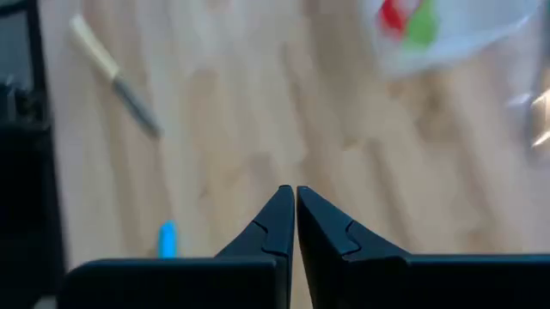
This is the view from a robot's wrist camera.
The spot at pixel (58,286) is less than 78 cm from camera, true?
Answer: Yes
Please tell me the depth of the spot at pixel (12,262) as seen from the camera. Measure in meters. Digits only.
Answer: 0.343
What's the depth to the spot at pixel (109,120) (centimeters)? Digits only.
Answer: 36.6
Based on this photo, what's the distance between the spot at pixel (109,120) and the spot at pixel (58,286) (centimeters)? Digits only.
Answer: 21.0
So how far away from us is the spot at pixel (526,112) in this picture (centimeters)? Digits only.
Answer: 33.2
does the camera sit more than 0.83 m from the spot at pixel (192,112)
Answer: No
